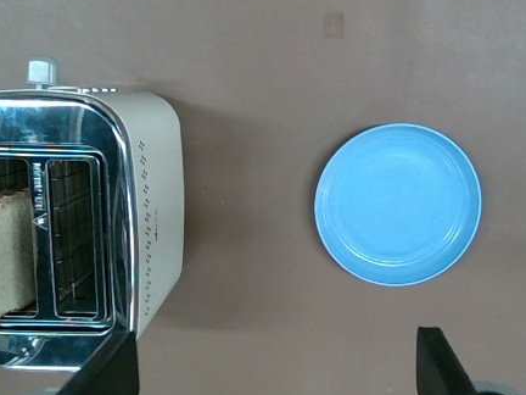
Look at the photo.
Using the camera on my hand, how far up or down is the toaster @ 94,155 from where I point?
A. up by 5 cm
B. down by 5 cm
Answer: A
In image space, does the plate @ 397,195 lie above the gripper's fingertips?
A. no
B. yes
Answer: B
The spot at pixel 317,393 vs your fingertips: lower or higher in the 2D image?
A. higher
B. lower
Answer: B
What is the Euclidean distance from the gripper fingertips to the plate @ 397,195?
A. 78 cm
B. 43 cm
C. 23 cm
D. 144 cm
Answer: B
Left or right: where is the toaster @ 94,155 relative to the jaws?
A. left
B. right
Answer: A
